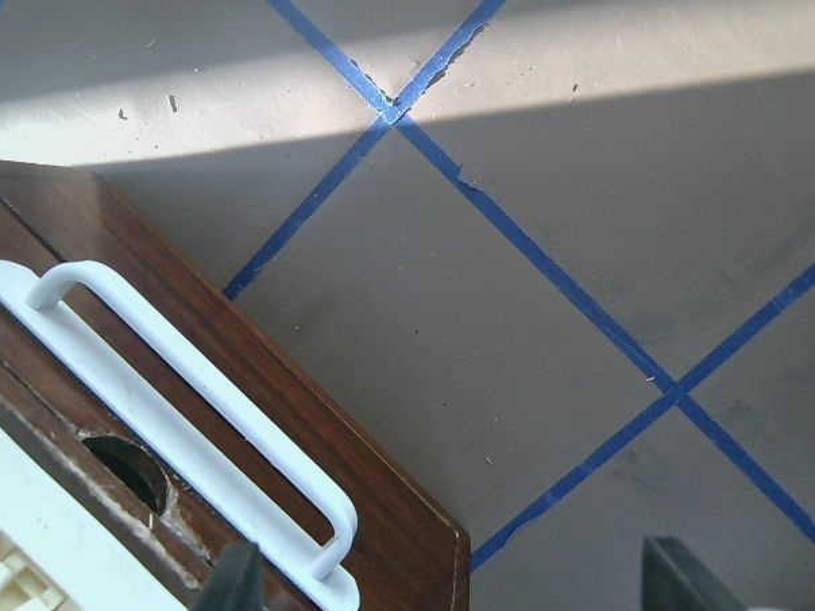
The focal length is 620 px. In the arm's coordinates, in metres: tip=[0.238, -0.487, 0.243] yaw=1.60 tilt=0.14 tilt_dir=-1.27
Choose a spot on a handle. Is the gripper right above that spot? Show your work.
Handle: at (34, 300)
Spot straight below the gripper: (473, 365)
Offset right in the picture ~ -0.171 m
Offset up in the picture ~ 0.059 m
Picture right, in the arm's axes = (cos(yaw), sin(yaw)) = (cos(1.60), sin(1.60)) = (-0.029, 1.000)
Picture up, in the arm's axes = (-sin(yaw), cos(yaw)) = (-1.000, -0.029)
Move = offset right * picture right + offset up * picture up = -0.171 * (-0.029, 1.000) + 0.059 * (-1.000, -0.029) = (-0.054, -0.173) m
New position = tip + move = (0.238, -0.487) + (-0.054, -0.173) = (0.184, -0.660) m
Distance to move = sqrt((-0.054)**2 + (-0.173)**2) = 0.181 m
Lined up (within 0.02 m)? 0.181 >= 0.02, so no
